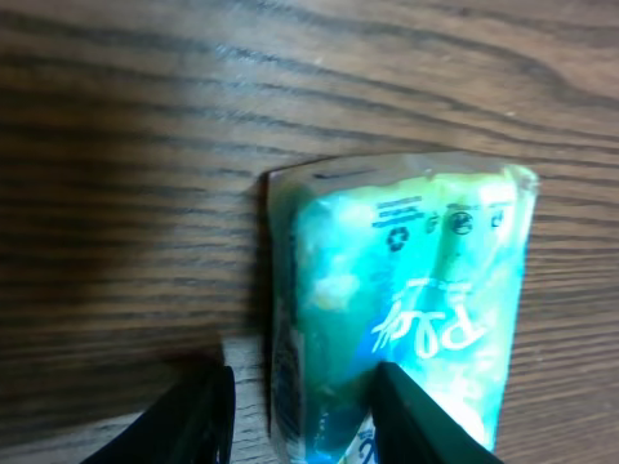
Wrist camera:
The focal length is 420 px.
[request] From this vantage point, how far off is the spot at pixel [556, 58]?
(a) 0.113 meters (b) 0.057 meters
[reply] a
[request] Given 0.051 meters, is the spot at pixel [383, 134] nearer the camera than that?
(a) No (b) Yes
[reply] a
[request] distance camera the spot at pixel [471, 138]
(a) 0.265 meters (b) 0.170 meters (c) 0.109 meters
[reply] c
[request] what is distance of the spot at pixel [427, 188] to the camera
(a) 0.128 meters (b) 0.085 meters
[reply] b
[request] Compute the norm of the vector from the spot at pixel [169, 270] to the spot at pixel [556, 58].
(a) 0.113 meters (b) 0.182 meters
[reply] a
[request] What's the distance to the spot at pixel [292, 169] from the camera position?
(a) 0.091 meters (b) 0.061 meters
[reply] a
[request] What distance separates the spot at pixel [151, 87] from the camera?
(a) 0.042 meters (b) 0.022 meters (c) 0.078 meters (d) 0.012 meters
[reply] c
